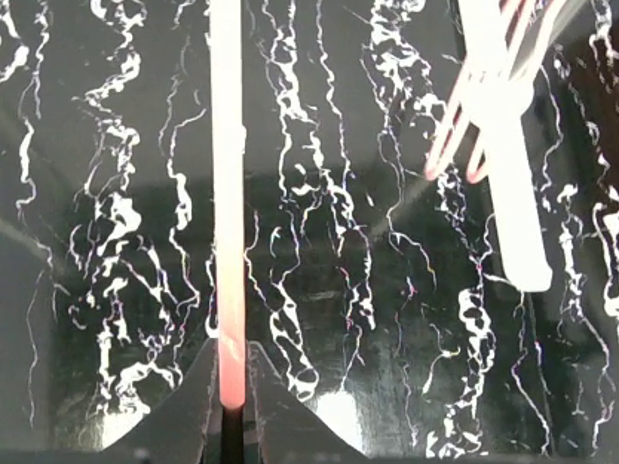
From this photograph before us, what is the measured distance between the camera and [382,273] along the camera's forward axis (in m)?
0.517

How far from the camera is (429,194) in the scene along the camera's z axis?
545mm

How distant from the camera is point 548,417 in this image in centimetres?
49.7

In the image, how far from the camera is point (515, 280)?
51.9 centimetres

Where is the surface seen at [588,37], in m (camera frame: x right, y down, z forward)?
(0.273, -0.190, 0.616)

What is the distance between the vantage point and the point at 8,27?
547 millimetres

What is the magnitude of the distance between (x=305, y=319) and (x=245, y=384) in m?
0.391

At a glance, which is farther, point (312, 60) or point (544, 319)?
point (312, 60)

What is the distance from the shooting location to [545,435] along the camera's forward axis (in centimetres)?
49.2

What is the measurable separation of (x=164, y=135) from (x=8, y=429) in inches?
11.41

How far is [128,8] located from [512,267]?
437 mm

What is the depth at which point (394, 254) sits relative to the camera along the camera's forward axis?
524 mm

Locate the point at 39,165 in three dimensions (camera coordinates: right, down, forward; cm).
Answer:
(-24.6, -6.1, 50.9)

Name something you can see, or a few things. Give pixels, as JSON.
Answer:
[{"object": "bar", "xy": [227, 214]}]

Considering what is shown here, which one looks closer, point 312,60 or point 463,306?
point 463,306

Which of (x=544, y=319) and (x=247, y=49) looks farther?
(x=247, y=49)

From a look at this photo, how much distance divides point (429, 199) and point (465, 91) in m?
0.114

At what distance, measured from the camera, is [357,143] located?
1.812 feet
